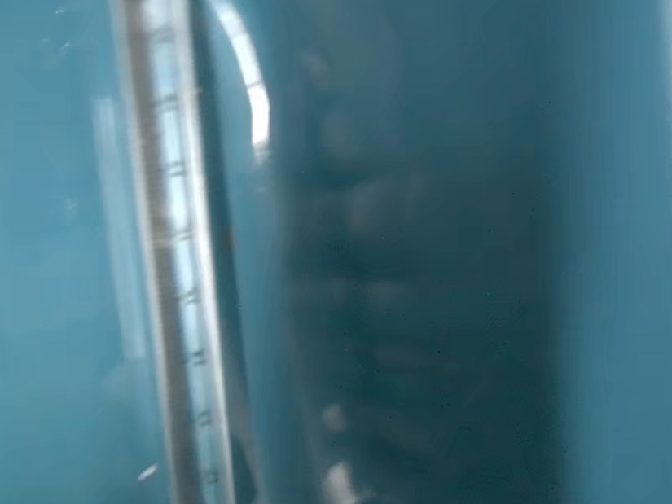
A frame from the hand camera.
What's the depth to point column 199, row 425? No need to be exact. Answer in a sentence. Relative to the camera, point column 199, row 425 sits at a depth of 11 centimeters.
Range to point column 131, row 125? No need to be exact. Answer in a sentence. The distance between the lens and point column 131, row 125 is 10 centimeters.
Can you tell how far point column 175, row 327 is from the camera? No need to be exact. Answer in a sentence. Point column 175, row 327 has a depth from the camera of 11 centimeters.
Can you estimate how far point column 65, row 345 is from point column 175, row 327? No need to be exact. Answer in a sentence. The segment joining point column 175, row 327 and point column 65, row 345 has a length of 2 centimeters.
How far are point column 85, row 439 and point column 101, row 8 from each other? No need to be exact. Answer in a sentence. The vector from point column 85, row 439 to point column 101, row 8 has a length of 7 centimeters.
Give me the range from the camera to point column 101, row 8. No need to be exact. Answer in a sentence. The distance from the camera to point column 101, row 8 is 9 centimeters.
